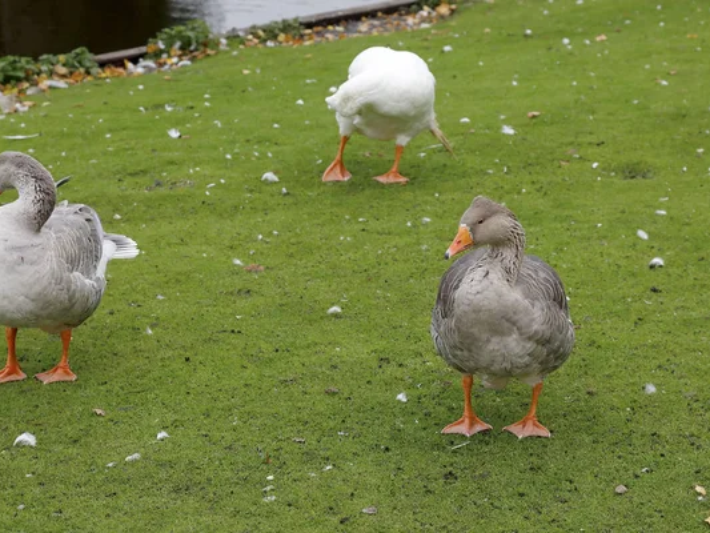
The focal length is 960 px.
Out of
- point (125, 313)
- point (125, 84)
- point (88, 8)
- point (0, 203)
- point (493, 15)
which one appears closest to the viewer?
point (125, 313)

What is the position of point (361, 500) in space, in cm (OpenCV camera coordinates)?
(4, 131, 539)

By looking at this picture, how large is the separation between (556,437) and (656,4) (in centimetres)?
1283

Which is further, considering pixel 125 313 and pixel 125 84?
pixel 125 84

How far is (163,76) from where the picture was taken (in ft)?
47.4

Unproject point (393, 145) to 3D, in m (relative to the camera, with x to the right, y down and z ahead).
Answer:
(0.47, -1.47, 11.71)

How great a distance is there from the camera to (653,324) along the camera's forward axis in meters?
7.32

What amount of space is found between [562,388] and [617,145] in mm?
5242

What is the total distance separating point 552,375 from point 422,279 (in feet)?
5.91

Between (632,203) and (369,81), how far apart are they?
114 inches

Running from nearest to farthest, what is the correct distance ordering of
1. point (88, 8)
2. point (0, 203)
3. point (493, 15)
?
point (0, 203)
point (493, 15)
point (88, 8)

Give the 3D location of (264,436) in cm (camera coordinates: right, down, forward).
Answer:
(-57, 107, 604)

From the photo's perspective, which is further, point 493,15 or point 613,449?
point 493,15

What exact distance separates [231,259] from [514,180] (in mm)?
3320

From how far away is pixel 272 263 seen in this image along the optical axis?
8.60 metres

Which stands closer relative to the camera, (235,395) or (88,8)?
(235,395)

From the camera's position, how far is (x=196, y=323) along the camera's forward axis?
758 cm

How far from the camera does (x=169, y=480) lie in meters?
5.61

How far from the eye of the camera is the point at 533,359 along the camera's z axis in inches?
218

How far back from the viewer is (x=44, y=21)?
19.0m

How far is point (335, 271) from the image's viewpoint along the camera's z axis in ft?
27.5

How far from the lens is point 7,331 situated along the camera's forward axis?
6793 millimetres

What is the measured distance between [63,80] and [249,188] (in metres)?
5.69
